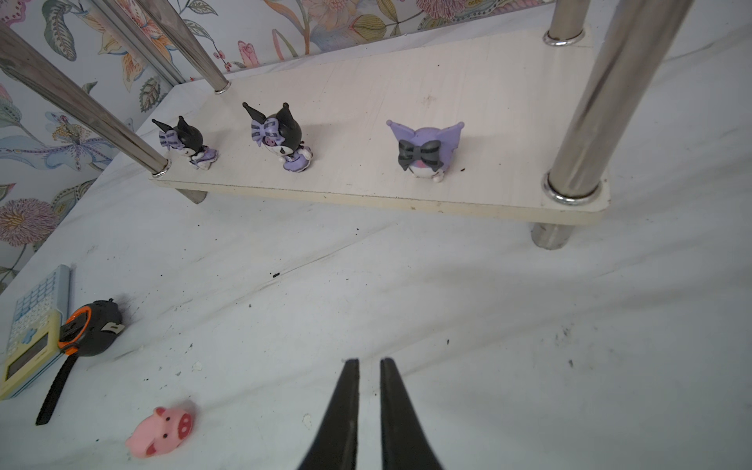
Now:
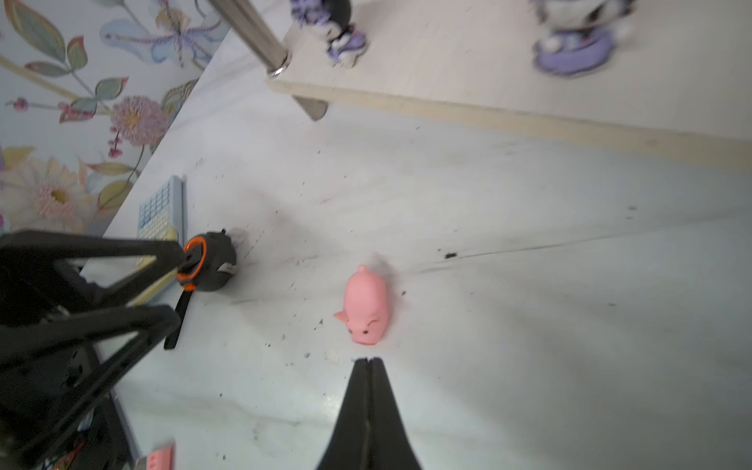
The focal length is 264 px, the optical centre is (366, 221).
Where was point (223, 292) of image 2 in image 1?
[107, 352]
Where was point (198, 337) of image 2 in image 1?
[77, 401]
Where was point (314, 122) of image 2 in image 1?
[196, 205]
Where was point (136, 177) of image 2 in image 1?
[12, 276]
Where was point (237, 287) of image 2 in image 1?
[120, 344]
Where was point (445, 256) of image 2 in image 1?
[273, 276]
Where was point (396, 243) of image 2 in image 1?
[246, 275]
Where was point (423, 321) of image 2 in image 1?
[258, 320]
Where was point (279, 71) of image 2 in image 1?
[161, 173]
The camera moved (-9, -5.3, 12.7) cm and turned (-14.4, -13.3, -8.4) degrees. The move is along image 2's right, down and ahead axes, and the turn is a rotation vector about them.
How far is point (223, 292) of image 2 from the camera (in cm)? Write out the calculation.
Same point in image 1: (107, 352)
Lens distortion: small, but non-square pixels can throw off triangulation
Estimated depth ≈ 27.7 cm
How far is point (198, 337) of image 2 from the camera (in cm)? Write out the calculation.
Same point in image 1: (77, 401)
Lens distortion: small, but non-square pixels can throw off triangulation
Estimated depth ≈ 27.1 cm
